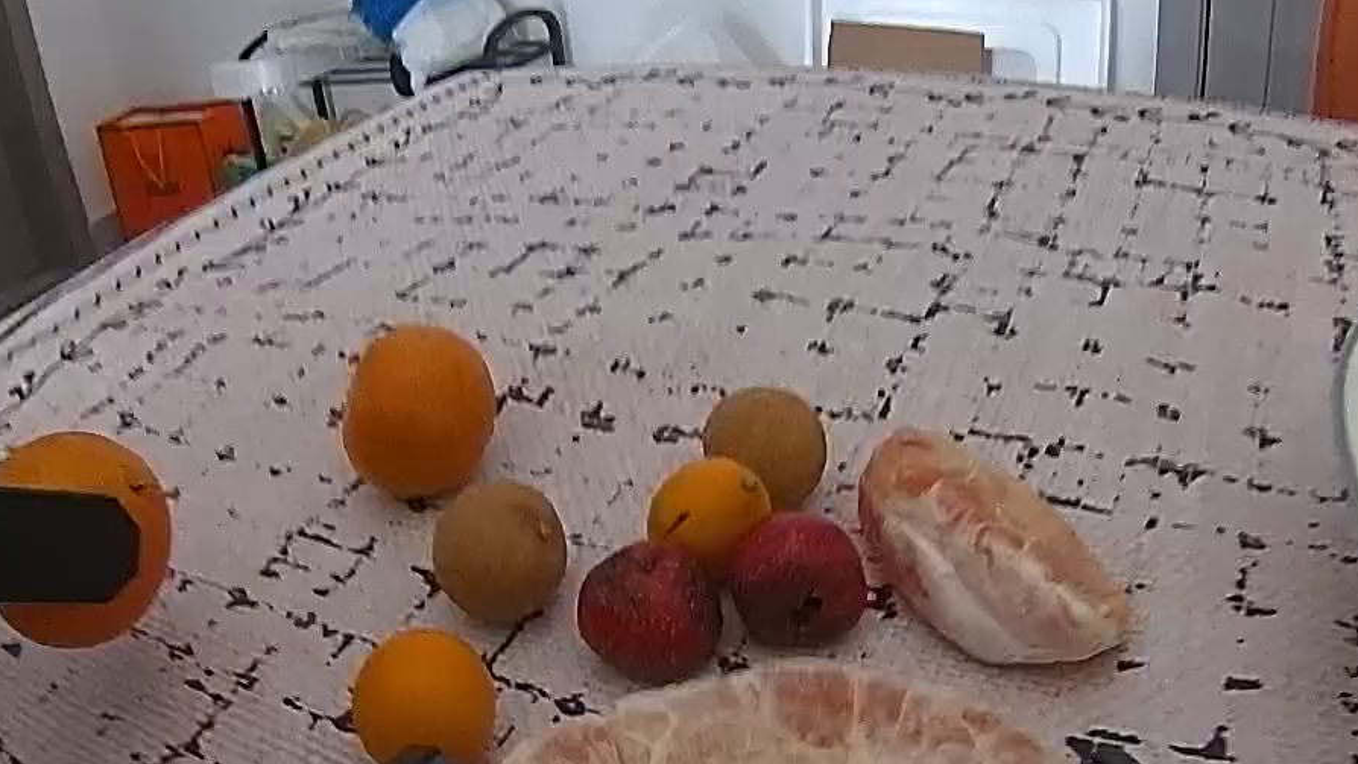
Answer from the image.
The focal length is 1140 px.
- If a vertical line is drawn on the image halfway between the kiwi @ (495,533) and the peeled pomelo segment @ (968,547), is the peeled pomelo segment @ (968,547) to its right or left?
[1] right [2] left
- [1]
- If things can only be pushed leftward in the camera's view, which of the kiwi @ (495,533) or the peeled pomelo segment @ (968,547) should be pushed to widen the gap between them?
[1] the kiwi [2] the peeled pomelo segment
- [1]
